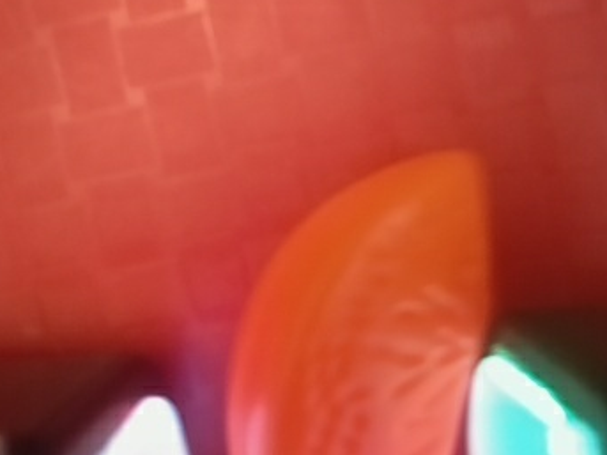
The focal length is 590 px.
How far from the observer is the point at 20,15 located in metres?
0.061

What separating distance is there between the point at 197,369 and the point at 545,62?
5.0 centimetres

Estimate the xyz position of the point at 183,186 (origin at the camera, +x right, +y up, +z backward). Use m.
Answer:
(-0.013, 0.004, -0.062)

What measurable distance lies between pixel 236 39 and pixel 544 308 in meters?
0.043

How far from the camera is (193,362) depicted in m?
0.064

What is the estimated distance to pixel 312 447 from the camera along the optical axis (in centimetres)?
6.0

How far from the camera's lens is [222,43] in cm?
6.0

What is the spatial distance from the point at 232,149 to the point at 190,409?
2.9cm

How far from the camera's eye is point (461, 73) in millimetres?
60

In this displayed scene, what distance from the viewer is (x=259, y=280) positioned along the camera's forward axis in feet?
0.207

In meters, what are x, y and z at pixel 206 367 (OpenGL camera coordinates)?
(-0.011, -0.015, -0.064)

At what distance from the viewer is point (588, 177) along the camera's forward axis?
0.061m

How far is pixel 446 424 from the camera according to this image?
0.062 meters

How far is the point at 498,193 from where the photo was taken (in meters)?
0.061

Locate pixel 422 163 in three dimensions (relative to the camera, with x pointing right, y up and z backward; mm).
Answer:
(12, 7, -61)

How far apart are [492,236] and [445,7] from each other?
0.081ft

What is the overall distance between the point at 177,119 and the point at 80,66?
0.012 m
